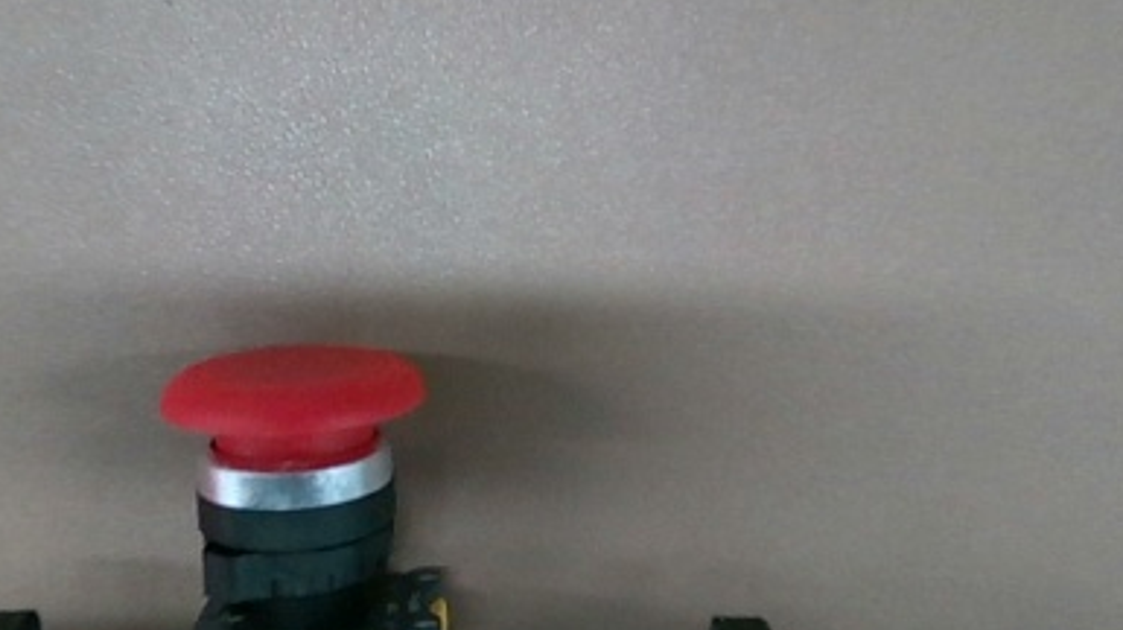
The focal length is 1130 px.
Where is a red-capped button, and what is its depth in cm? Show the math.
Location: (281, 406)
Endpoints: (168, 418), (421, 398)
Apparent size = sqrt((421 - 168)**2 + (418 - 398)**2) = 254 px
Real size ~ 3.7 cm
Depth = focal length * real size / apparent size = 1130 * 3.7 / 254 = 16.5 cm
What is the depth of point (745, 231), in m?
0.186
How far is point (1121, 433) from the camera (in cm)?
18.7
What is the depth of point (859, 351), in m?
0.186
